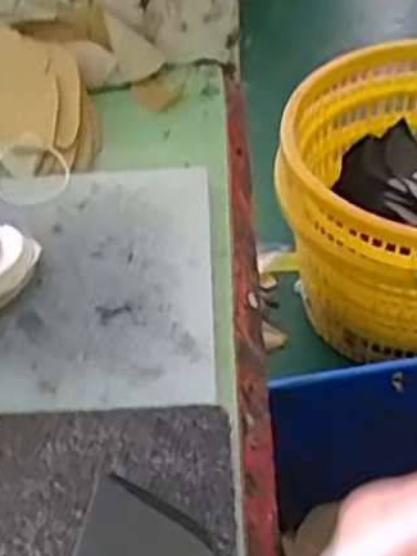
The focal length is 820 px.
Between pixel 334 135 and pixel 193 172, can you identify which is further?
pixel 334 135

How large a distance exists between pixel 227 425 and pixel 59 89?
302mm

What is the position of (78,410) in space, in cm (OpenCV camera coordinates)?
(-7.1, 7.2, 44.1)

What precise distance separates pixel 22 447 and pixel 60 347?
72mm

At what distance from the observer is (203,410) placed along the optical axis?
436mm

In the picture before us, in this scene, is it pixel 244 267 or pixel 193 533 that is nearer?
pixel 193 533

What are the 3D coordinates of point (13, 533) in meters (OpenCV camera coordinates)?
(-0.096, 0.125, 0.388)

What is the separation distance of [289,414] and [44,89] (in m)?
0.424

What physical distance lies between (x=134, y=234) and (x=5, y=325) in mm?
100

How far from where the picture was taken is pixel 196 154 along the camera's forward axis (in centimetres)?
63.7

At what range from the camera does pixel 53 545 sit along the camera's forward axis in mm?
382

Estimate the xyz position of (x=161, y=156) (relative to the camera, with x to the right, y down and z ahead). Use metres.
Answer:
(-0.036, -0.089, 0.645)

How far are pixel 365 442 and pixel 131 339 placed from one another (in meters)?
0.490

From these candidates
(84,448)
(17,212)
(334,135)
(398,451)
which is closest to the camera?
(84,448)

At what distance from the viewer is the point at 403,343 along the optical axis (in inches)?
50.96

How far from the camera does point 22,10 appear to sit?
673 millimetres

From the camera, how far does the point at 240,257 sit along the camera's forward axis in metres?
0.561

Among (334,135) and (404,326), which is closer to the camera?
(404,326)

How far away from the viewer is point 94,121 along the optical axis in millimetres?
648

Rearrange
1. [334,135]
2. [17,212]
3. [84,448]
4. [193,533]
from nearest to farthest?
[193,533] < [84,448] < [17,212] < [334,135]

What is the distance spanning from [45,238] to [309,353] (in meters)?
0.942

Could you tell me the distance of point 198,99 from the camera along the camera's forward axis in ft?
2.171

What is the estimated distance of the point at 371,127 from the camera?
1.491 m
